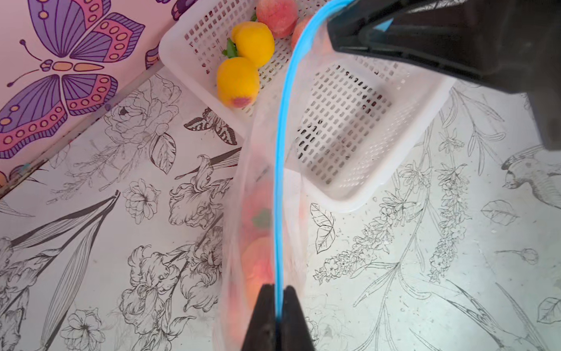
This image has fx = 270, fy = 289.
Of pixel [330, 83] and the white basket at pixel [348, 196], nearest the camera position is the white basket at pixel [348, 196].
The Euclidean distance from the white basket at pixel [348, 196] to pixel [330, 83] measures 219 millimetres.
In terms of distance to the camera, between pixel [484, 60] and pixel [406, 295] the larger belongs to pixel [406, 295].
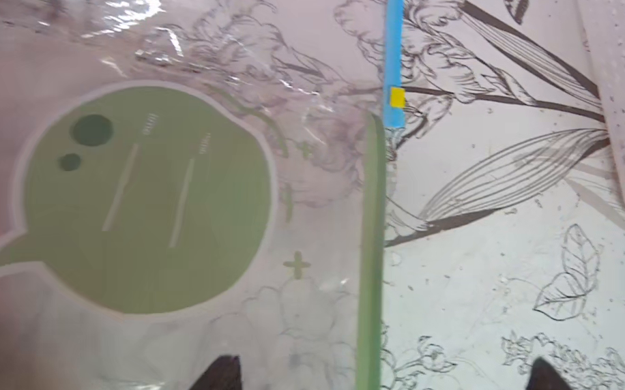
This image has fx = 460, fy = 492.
The Euclidean distance from pixel [611, 70] to pixel [406, 204] measures 182 millimetres.
In terms of distance to the camera, between pixel [485, 7] and pixel [508, 326] the larger belongs to pixel [485, 7].
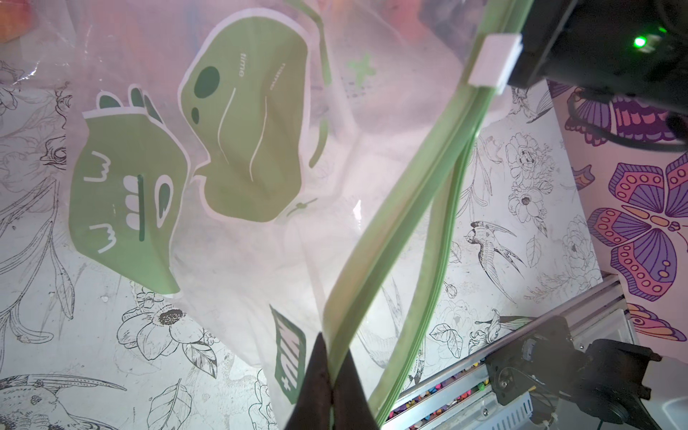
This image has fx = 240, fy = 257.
The Euclidean distance from pixel [117, 395] to pixel [512, 341] measures 556 millimetres.
In terms of distance to the camera, between pixel [512, 341] and pixel [199, 352] the larger belongs to pixel [512, 341].
